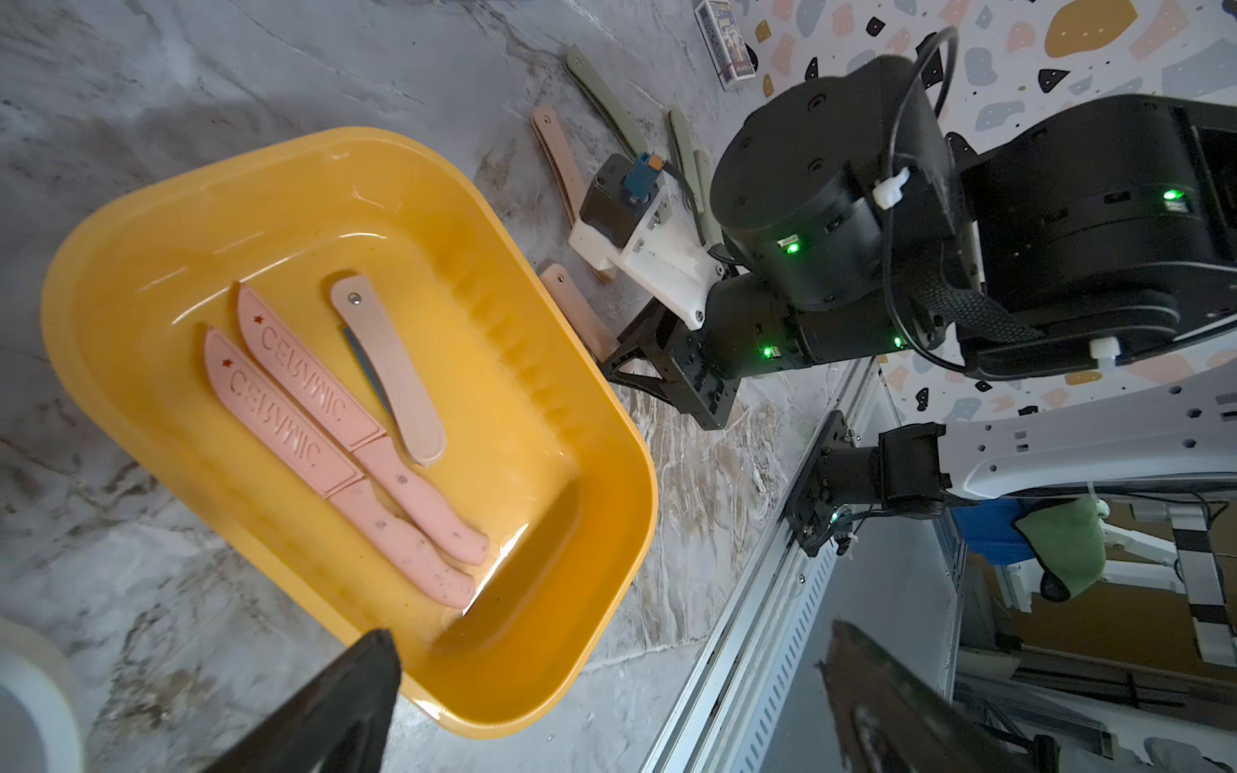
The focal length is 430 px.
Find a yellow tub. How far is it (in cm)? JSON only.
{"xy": [549, 642], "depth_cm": 22.7}
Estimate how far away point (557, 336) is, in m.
0.247
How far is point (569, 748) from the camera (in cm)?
27.8
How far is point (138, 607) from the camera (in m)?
0.169
